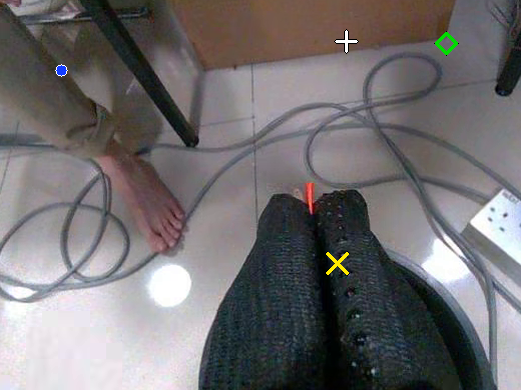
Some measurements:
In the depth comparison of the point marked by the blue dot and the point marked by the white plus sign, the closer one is the point marked by the blue dot.
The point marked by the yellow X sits 66 mm from the camera.
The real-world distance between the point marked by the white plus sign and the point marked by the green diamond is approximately 191 mm.
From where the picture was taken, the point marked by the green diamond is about 742 mm away.
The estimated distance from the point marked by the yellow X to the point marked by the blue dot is 607 mm.
